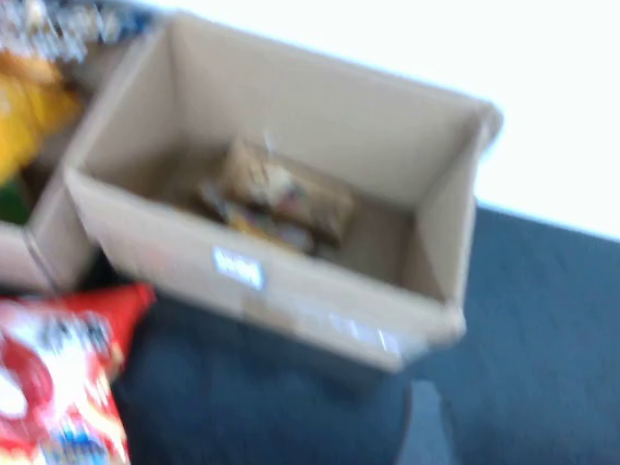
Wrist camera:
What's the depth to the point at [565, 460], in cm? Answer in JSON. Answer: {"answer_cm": 59.7}
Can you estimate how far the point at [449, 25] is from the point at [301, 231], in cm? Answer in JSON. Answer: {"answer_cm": 23.5}
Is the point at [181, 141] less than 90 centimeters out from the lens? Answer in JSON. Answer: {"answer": true}
